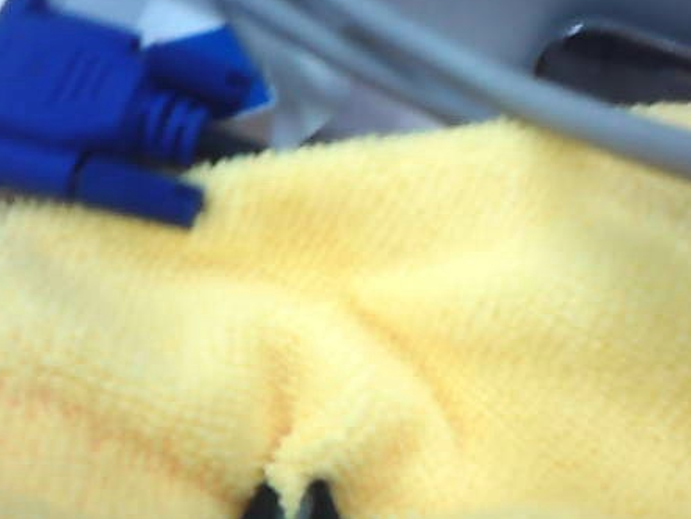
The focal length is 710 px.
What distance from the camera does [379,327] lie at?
0.104 meters

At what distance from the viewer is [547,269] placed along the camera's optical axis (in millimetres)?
98

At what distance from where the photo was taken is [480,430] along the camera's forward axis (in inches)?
4.02

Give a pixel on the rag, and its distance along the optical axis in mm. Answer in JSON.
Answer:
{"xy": [476, 307], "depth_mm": 99}

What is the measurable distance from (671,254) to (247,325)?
0.059 m

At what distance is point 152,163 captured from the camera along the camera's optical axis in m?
0.108

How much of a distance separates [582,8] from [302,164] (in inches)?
3.21

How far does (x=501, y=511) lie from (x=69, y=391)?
0.060 meters

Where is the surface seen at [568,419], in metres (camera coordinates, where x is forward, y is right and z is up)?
(0.101, 0.031, -0.022)

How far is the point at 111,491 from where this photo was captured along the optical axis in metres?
0.094

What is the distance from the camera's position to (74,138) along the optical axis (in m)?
0.101

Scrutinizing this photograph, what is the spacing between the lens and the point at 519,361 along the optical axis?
10.0cm

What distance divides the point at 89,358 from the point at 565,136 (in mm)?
70

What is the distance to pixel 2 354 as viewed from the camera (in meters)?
0.095

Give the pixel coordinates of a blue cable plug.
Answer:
(85, 127)

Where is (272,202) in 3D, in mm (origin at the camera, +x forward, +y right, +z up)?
(103, -11, 8)
